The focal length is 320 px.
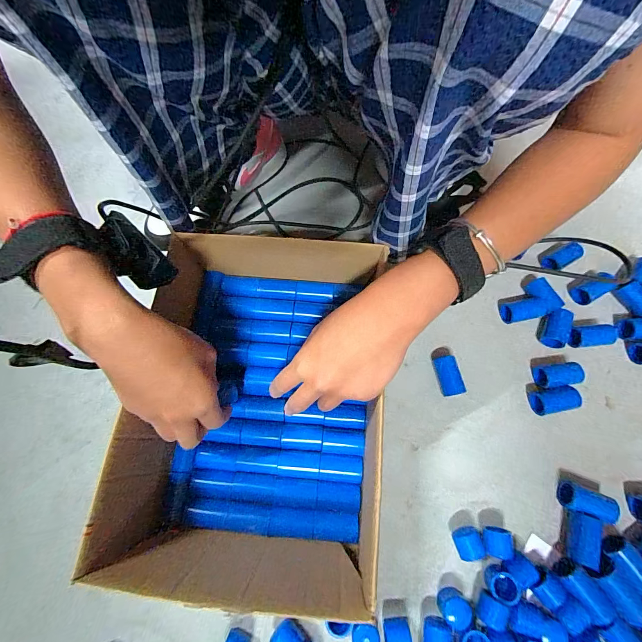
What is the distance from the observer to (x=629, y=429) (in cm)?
36.8

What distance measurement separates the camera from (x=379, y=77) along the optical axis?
0.157m

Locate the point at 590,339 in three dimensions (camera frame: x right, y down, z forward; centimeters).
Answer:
(32.4, 2.2, 38.8)

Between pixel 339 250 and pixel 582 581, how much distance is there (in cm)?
38.9

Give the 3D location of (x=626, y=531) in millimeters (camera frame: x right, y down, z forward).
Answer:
(306, 210, 322)

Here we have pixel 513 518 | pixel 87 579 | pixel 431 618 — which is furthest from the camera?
pixel 513 518

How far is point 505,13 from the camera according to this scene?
10.2 cm

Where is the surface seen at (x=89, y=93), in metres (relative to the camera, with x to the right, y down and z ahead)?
(-0.133, -0.130, 0.185)

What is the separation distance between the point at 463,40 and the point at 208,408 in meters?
0.265

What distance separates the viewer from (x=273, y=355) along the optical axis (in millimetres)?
346

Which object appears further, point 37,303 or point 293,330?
point 37,303

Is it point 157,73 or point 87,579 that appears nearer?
point 157,73

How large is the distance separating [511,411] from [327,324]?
0.265 metres

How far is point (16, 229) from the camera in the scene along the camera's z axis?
0.690 feet

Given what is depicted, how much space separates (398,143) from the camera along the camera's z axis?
200mm

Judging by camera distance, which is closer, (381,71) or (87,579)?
(381,71)

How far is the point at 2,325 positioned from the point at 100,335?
1.138 feet

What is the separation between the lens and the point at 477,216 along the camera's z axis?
263 mm

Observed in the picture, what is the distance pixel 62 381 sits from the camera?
0.391 meters

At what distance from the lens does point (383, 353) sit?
0.248 m

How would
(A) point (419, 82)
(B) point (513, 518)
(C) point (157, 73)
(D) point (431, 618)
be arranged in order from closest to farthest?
(A) point (419, 82)
(C) point (157, 73)
(D) point (431, 618)
(B) point (513, 518)

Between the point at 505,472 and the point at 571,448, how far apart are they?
8.1cm

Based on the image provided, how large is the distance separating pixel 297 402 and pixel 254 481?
0.114 metres
